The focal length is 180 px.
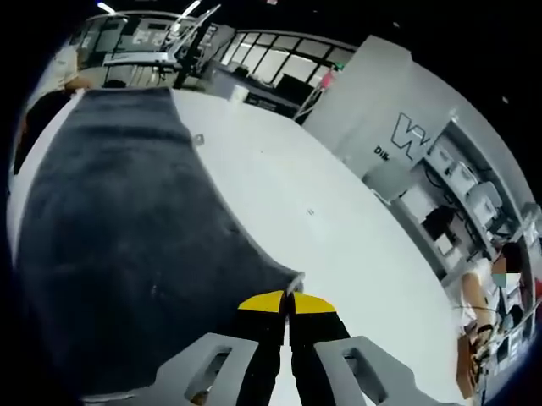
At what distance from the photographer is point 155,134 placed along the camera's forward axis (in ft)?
0.85

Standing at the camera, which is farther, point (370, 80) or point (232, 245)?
point (370, 80)

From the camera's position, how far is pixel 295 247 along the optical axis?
0.852 feet

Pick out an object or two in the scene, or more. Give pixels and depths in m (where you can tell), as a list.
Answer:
- white table (339, 228): 0.365 m
- dark grey towel (118, 228)

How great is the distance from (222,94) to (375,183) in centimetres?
223.9

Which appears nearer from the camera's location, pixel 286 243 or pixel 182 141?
pixel 286 243

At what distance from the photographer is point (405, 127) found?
1.80 m

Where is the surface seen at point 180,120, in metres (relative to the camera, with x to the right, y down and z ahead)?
(-0.239, -0.219, 0.345)

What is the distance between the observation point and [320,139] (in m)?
2.55

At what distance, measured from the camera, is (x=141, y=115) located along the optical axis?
279mm

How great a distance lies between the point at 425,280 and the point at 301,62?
14.825 feet

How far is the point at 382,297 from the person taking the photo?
0.28 m

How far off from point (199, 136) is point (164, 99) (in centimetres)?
25.2

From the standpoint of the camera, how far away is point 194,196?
0.22 metres

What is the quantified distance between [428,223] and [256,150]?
6.928 feet

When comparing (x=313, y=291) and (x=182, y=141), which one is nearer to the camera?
(x=313, y=291)

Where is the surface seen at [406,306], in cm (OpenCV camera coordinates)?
(29.4, 22.2, 29.8)

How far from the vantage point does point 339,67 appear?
258.9cm
